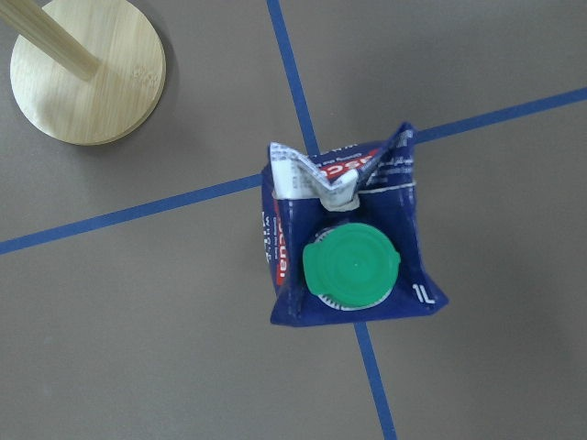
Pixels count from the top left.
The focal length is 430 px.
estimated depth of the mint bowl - no mint bowl in this image
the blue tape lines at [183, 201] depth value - 35 cm
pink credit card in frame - no
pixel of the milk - [350, 266]
